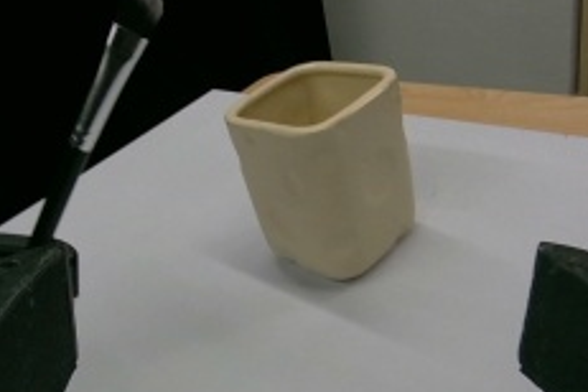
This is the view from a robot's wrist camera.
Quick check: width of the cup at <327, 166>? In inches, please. 3.8
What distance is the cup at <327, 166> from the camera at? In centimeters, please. 28.4
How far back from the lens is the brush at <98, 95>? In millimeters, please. 163
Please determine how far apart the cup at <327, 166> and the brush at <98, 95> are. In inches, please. 5.8
